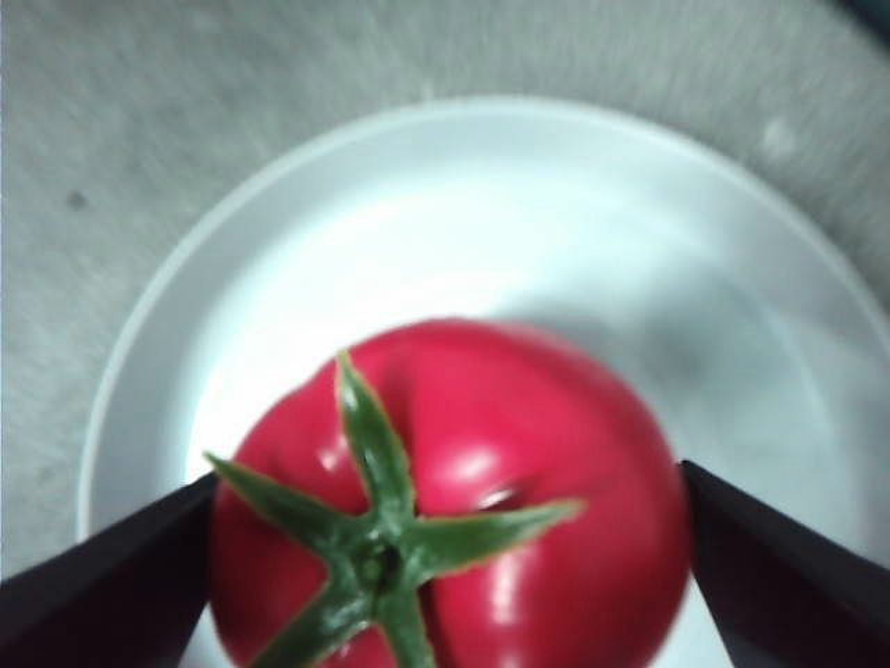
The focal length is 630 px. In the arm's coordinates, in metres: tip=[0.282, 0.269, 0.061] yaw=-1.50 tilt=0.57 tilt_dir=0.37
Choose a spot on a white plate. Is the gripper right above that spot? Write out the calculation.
White plate: at (579, 221)
Where the gripper would land: (461, 482)
Error right in the picture ≈ 0.024 m
Error up in the picture ≈ 0.061 m
Picture right, in the arm's axes = (cos(yaw), sin(yaw)) = (cos(-1.50), sin(-1.50)) = (0.071, -0.997)
Picture up, in the arm's axes = (-sin(yaw), cos(yaw)) = (0.997, 0.071)
Move = error right × picture right + error up × picture up = 0.024 × (0.071, -0.997) + 0.061 × (0.997, 0.071) = (0.063, -0.020) m
Target = tip + move = (0.282, 0.269) + (0.063, -0.020) = (0.345, 0.249) m
Length of the move = √(0.063² + (-0.020)²) = 0.066 m
Lined up (within 0.02 m)? 0.066 ≥ 0.02, so no
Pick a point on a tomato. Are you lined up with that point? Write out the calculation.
Tomato: at (508, 418)
Where the gripper would land: (461, 482)
Error right in the picture ≈ 0.013 m
Error up in the picture ≈ 0.011 m
Picture right, in the arm's axes = (cos(yaw), sin(yaw)) = (cos(-1.50), sin(-1.50)) = (0.071, -0.997)
Picture up, in the arm's axes = (-sin(yaw), cos(yaw)) = (0.997, 0.071)
Move = error right × picture right + error up × picture up = 0.013 × (0.071, -0.997) + 0.011 × (0.997, 0.071) = (0.012, -0.012) m
Target = tip + move = (0.282, 0.269) + (0.012, -0.012) = (0.294, 0.257) m
Length of the move = √(0.012² + (-0.012)²) = 0.017 m
Lined up (within 0.02 m)? 0.017 < 0.02, so yes
